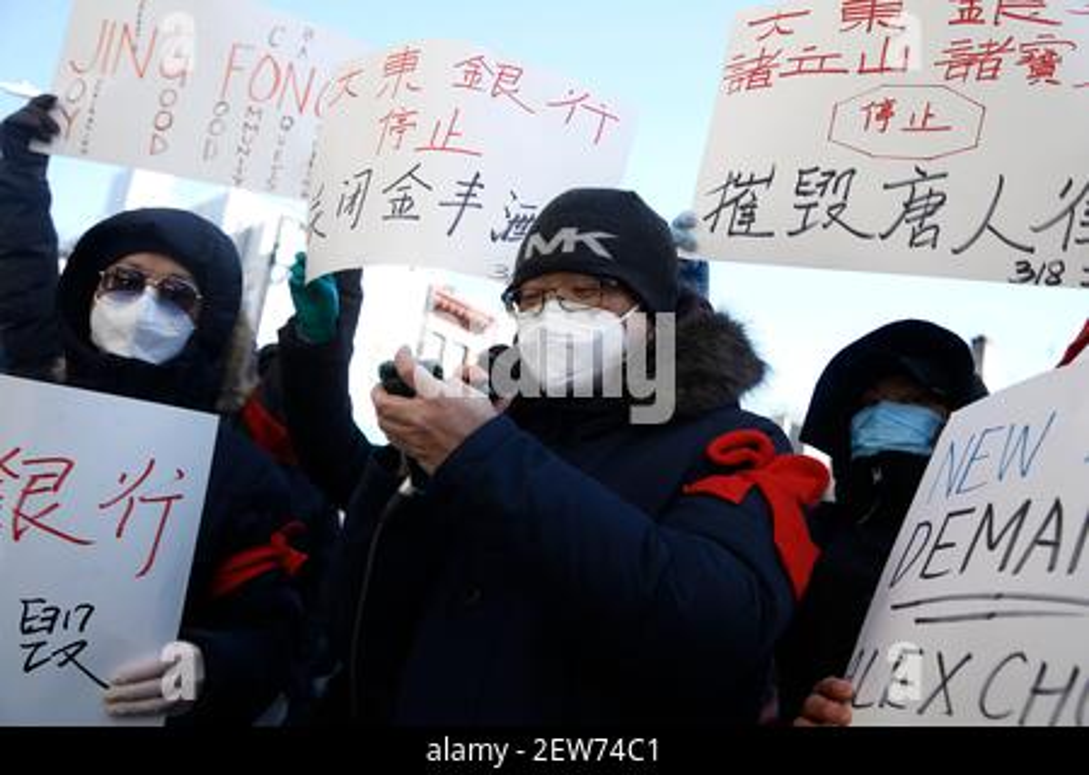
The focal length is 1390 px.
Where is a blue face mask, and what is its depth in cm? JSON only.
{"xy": [894, 429], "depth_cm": 210.5}
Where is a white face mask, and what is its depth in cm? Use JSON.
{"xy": [572, 349], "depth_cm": 186.8}
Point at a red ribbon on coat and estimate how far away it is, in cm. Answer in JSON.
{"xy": [775, 490], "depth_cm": 169.5}
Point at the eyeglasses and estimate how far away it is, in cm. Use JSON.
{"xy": [562, 296], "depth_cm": 192.5}
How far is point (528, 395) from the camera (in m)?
1.902
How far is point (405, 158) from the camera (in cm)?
208.9
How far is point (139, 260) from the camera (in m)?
2.195
